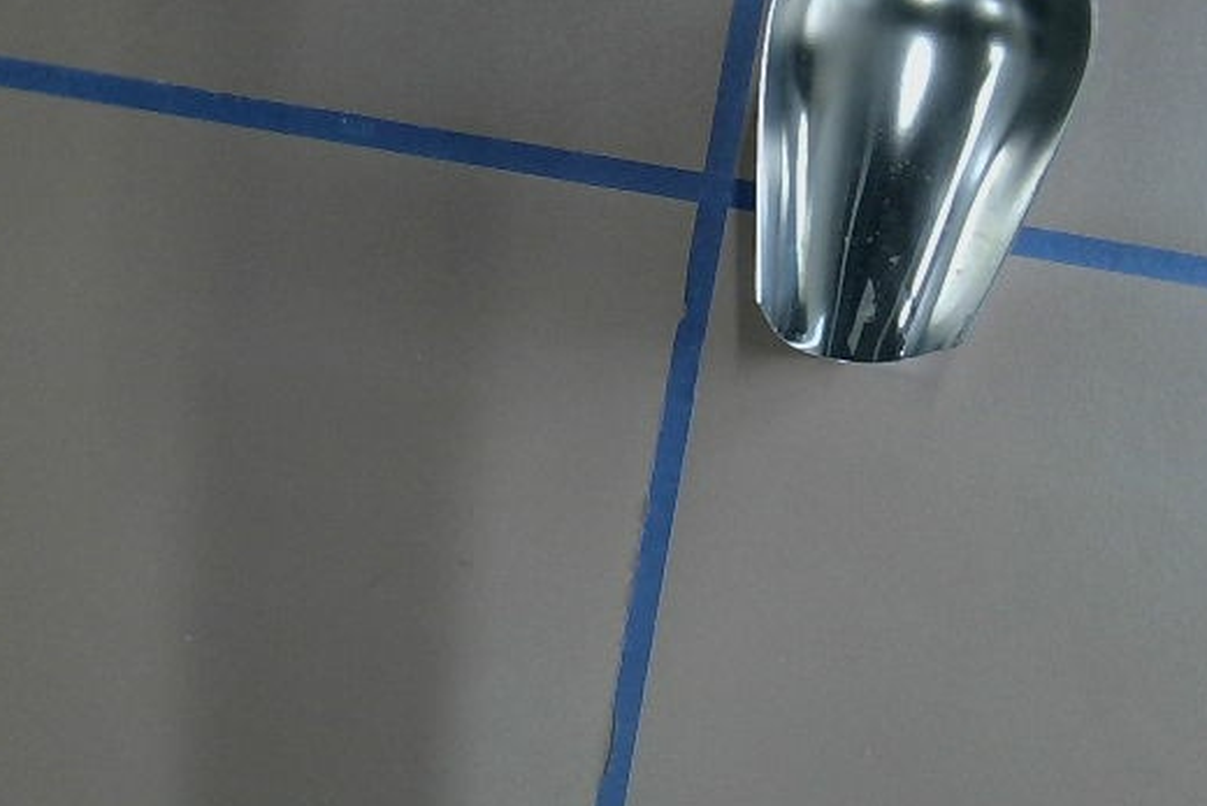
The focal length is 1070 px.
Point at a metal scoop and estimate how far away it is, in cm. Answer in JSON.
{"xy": [920, 108], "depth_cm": 33.0}
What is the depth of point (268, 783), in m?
0.367
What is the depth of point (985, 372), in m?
0.361
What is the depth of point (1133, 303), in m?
0.360
